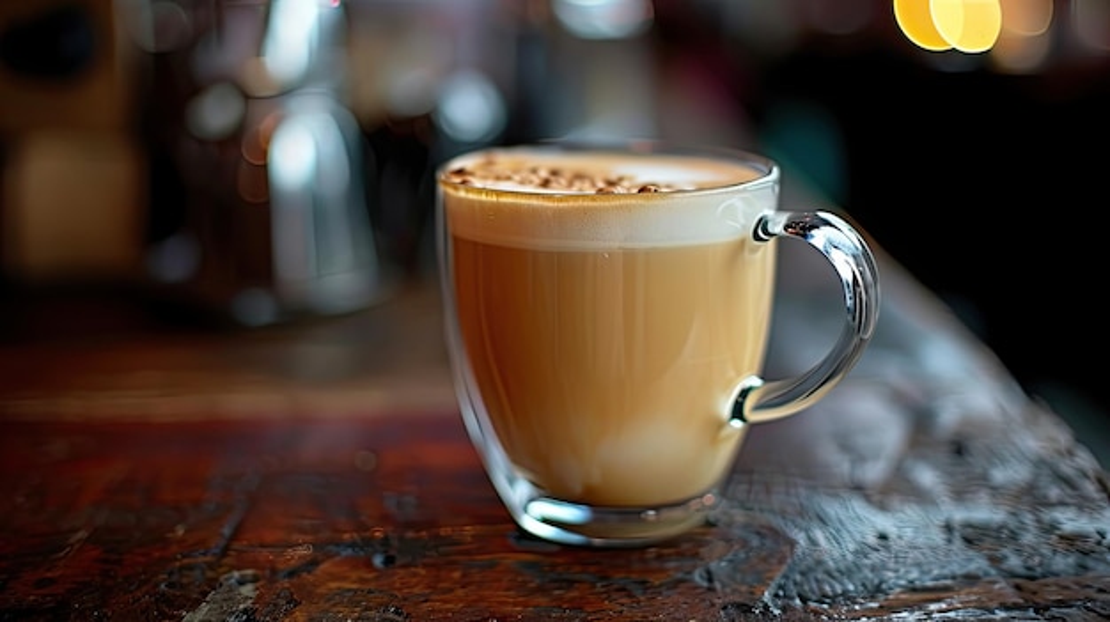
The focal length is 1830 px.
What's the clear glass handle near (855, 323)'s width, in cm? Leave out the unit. 3.8
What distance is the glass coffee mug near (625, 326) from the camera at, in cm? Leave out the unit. 45.7
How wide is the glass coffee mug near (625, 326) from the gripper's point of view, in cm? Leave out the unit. 10.3
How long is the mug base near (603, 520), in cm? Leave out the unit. 5.1
